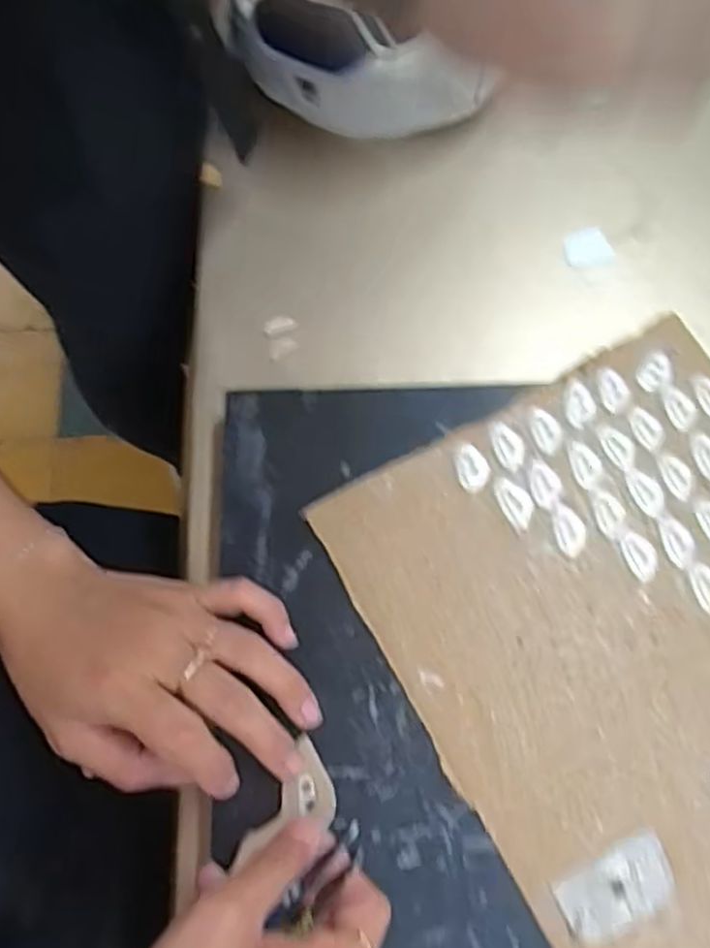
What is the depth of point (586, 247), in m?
0.467
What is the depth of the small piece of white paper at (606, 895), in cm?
31.3
